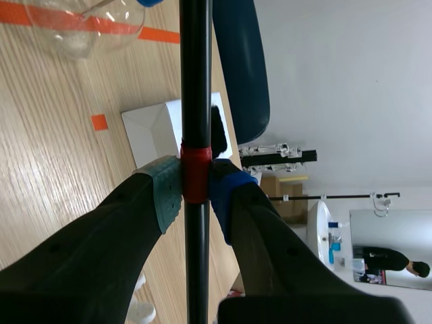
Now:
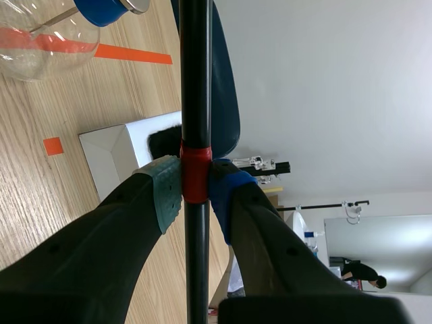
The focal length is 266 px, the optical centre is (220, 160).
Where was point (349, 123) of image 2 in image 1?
[383, 110]
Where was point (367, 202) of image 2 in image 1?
[398, 194]
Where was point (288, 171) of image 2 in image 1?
[315, 159]
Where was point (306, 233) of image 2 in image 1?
[330, 223]
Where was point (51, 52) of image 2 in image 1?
[99, 34]
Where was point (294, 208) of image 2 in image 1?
[319, 197]
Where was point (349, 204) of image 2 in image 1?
[377, 196]
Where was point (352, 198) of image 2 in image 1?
[381, 190]
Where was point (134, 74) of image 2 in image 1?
[170, 56]
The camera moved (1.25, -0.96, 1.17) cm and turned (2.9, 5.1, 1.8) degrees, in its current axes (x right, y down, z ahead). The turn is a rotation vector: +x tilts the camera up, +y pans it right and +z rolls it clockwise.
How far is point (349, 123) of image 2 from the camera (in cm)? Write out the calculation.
In image 1: (383, 110)
Lens distortion: small
Corrected for the turn = (383, 110) rotated by (-2.9, -5.1, -1.8) degrees = (350, 121)
Parallax in y = 121 - 123 = -2 px, too small to triangulate
Depth by eye ≈ 160.3 cm
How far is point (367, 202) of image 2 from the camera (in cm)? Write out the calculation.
In image 1: (398, 194)
Lens distortion: small
Corrected for the turn = (398, 194) rotated by (-2.9, -5.1, -1.8) degrees = (368, 201)
Parallax in x = 368 - 367 = 1 px, too small to triangulate
Depth by eye ≈ 178.2 cm
